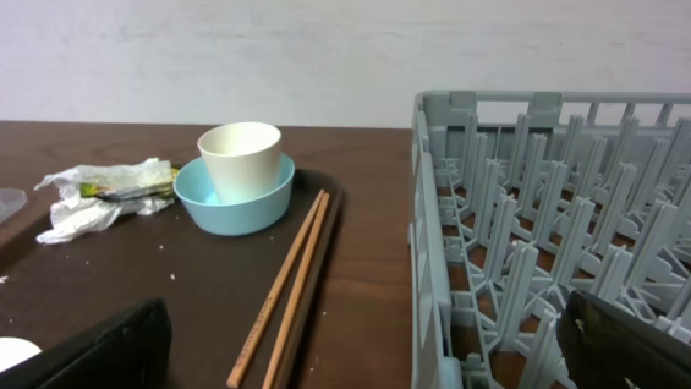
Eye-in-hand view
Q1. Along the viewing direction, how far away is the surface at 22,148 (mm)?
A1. 596 millimeters

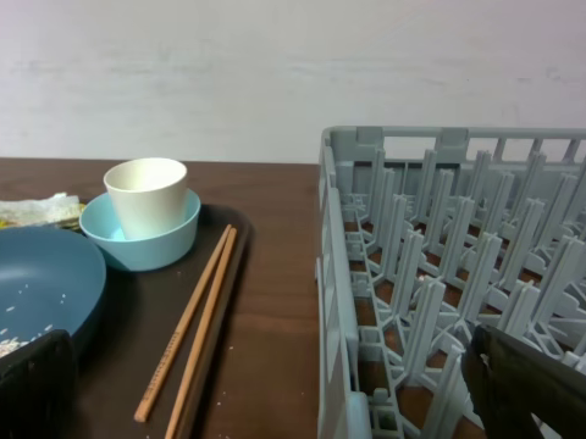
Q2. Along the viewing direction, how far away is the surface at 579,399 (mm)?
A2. 66 millimeters

